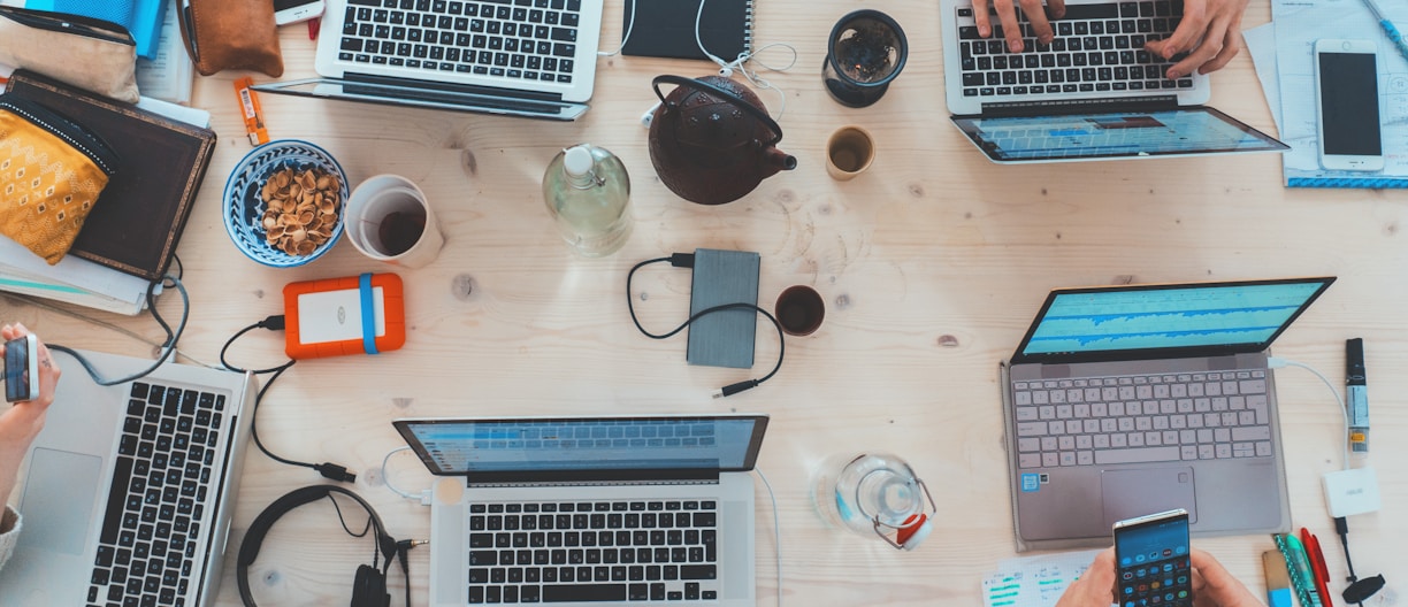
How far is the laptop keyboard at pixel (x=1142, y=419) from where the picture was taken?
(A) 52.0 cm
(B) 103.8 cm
B
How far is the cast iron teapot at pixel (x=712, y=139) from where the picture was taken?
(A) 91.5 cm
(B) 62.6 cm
A
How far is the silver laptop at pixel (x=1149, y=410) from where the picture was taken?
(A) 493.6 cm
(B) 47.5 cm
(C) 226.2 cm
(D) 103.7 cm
D
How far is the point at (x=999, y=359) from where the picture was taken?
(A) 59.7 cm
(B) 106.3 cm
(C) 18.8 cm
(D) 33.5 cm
B
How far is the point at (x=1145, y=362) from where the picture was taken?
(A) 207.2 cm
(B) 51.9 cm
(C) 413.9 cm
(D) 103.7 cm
D
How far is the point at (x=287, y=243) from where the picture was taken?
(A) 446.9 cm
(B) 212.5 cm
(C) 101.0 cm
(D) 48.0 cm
C
